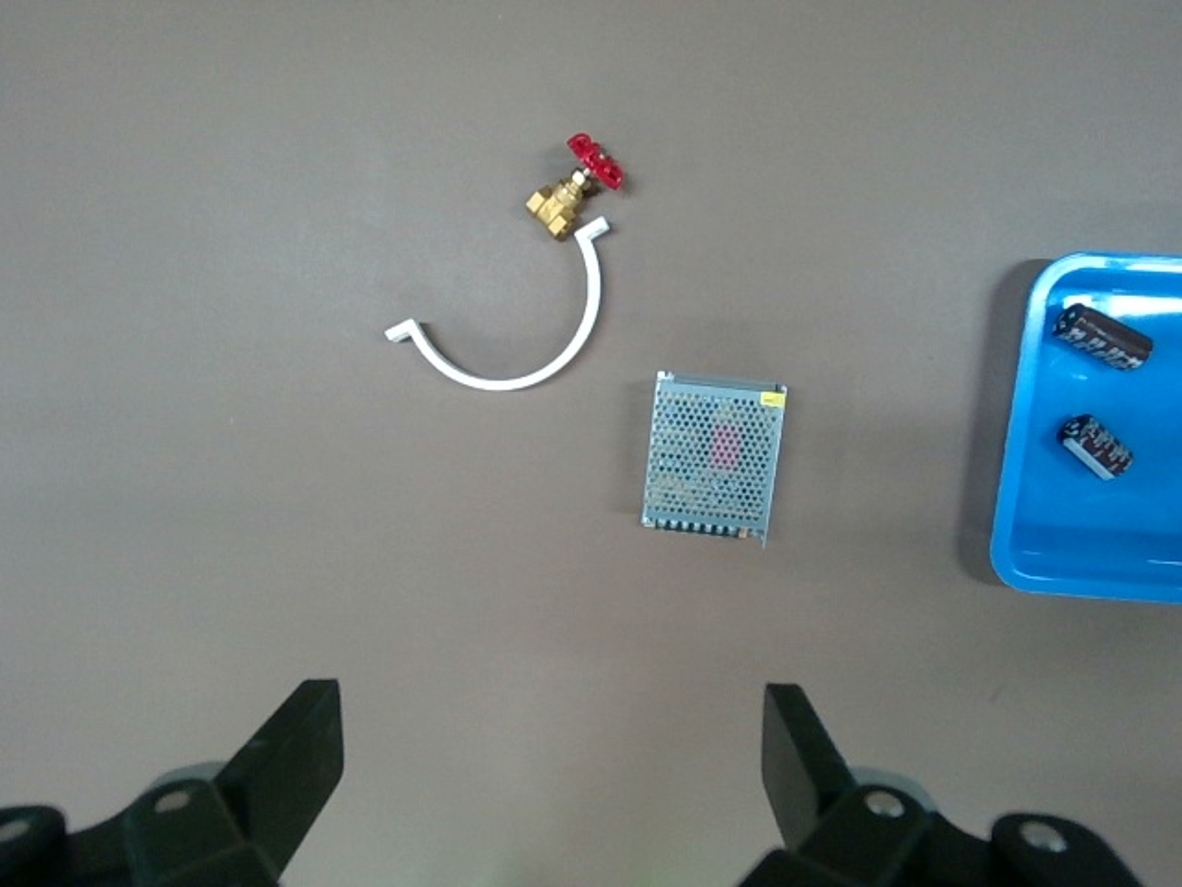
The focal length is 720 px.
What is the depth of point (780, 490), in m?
0.60
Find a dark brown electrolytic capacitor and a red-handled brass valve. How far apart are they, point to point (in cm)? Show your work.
Dark brown electrolytic capacitor: pixel (1090, 331), depth ≈ 52.3 cm
Red-handled brass valve: pixel (551, 204), depth ≈ 55.2 cm
Difference across the image ≈ 41.2 cm
Depth difference = 55.2 − 52.3 = 2.9 cm
Distance = √(difference across the image² + depth difference²) = √(41.2² + 2.9²) = 41.3 cm
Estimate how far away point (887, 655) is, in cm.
61.5
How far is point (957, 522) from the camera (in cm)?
59.2
